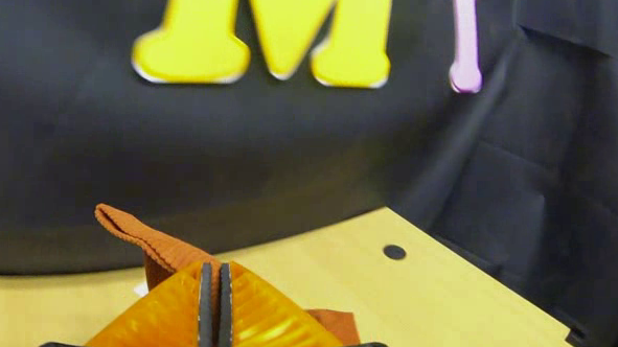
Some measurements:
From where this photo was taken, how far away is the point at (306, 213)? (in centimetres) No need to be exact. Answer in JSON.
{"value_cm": 57}

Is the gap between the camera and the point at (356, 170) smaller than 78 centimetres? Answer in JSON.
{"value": true}

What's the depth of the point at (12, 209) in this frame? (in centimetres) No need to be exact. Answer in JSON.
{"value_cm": 23}

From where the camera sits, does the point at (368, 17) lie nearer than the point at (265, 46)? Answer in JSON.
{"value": false}

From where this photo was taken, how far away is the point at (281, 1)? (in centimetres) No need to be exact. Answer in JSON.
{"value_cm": 30}

